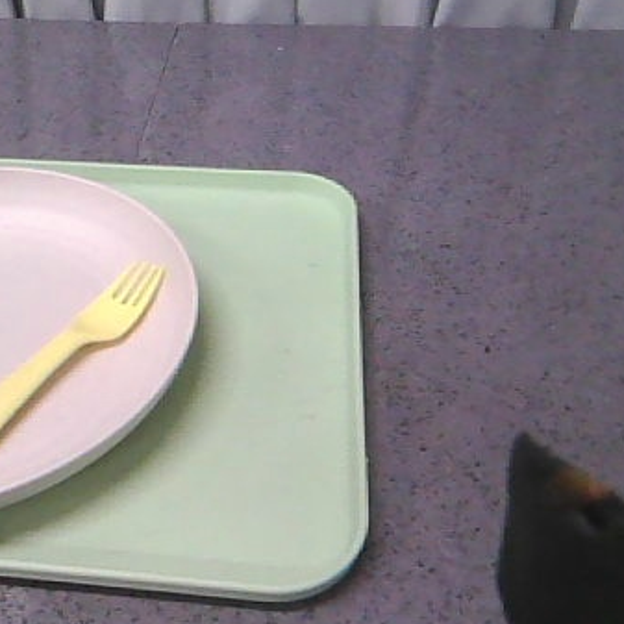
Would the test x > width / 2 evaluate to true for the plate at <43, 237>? no
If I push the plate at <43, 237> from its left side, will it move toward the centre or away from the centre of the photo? toward the centre
